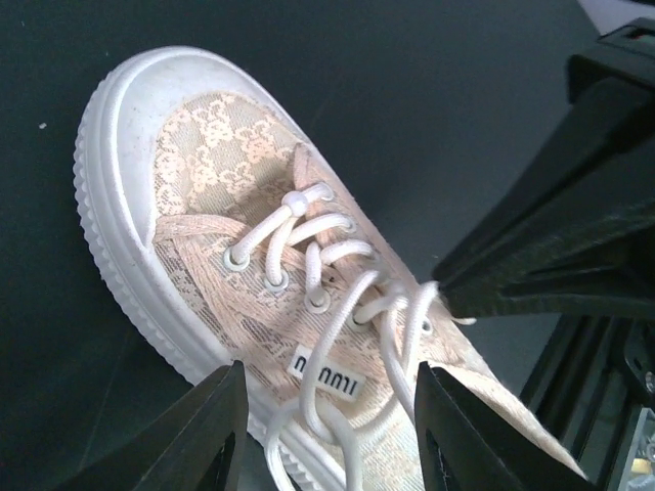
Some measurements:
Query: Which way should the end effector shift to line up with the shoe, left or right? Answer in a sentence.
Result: To reach the shoe, the hand has to go left.
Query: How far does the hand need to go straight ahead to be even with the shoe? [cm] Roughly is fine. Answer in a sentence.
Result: The gripper's remaining advance to be level with the shoe is 5cm.
